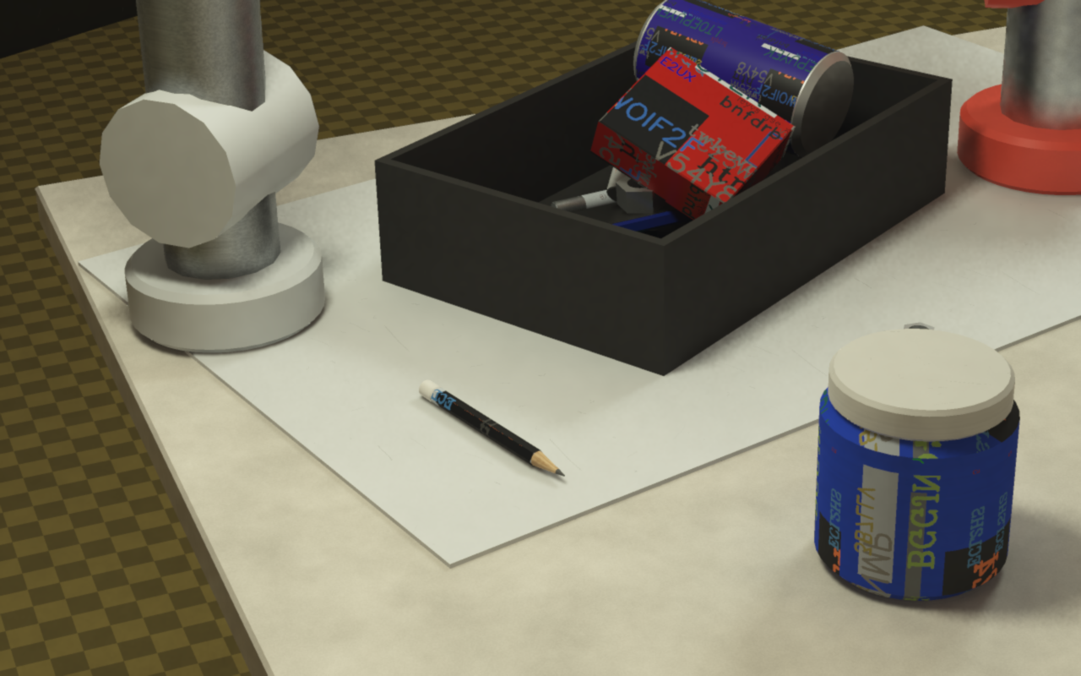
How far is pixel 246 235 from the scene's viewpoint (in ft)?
3.689

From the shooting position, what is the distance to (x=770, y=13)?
13.125 ft

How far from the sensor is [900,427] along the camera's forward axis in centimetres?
86.7

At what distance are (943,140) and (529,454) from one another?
1.342 feet

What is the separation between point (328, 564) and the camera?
94.4 cm

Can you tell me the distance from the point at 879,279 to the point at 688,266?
15.9cm

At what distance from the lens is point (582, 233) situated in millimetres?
1090

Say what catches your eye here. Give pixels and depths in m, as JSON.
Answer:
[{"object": "box", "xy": [690, 136], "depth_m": 1.157}, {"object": "pencil", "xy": [486, 427], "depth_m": 1.034}]

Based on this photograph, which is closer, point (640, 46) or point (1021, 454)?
point (1021, 454)

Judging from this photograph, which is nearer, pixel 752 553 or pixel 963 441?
pixel 963 441

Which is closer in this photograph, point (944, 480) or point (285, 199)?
point (944, 480)

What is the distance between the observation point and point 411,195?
3.813 feet

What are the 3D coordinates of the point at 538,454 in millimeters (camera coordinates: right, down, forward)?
(-1, 56, 1007)

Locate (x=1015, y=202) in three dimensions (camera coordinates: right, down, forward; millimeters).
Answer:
(293, -83, 1283)

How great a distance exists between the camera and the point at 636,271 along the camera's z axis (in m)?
1.076

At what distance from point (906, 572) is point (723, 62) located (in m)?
0.437

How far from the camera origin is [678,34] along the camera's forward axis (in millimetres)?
1256

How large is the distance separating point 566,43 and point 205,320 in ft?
9.259
